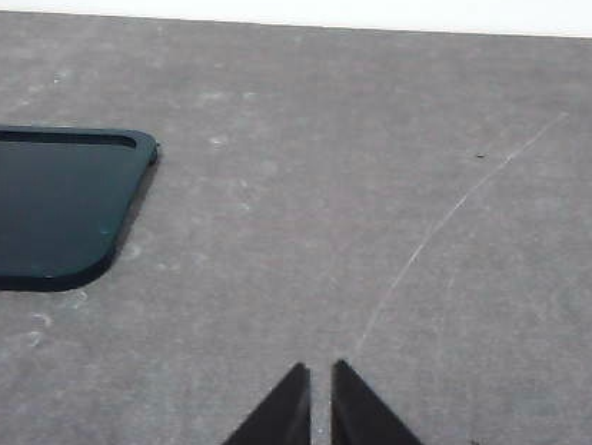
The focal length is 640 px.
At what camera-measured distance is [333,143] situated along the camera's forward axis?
465mm

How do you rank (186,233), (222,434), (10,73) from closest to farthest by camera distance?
(222,434), (186,233), (10,73)

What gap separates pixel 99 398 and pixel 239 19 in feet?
1.69

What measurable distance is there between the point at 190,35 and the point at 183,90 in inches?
5.74

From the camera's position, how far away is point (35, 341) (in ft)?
0.95

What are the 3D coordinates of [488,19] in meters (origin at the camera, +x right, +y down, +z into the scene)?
(0.204, -0.215, 0.681)

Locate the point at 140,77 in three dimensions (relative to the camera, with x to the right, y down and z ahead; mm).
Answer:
(-131, -122, 553)

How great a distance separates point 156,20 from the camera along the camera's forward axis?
0.69 m

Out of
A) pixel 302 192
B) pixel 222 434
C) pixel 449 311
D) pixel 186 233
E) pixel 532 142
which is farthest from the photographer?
pixel 532 142

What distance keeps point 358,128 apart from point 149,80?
18.7 centimetres

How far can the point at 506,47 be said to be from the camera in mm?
666

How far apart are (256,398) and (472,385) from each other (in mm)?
93

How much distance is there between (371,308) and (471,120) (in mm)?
252

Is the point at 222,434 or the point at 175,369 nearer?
the point at 222,434

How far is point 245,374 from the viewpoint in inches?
10.90

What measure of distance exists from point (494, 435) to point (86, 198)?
0.26 metres

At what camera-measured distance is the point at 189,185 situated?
40.8 centimetres

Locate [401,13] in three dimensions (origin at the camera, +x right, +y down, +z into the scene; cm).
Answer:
(11.1, -22.0, 68.0)

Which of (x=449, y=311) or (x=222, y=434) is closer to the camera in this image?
(x=222, y=434)

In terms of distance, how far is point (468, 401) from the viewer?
26.7cm

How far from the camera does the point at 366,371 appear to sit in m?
0.28

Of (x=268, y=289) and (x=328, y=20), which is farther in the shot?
(x=328, y=20)

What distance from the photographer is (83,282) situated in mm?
322
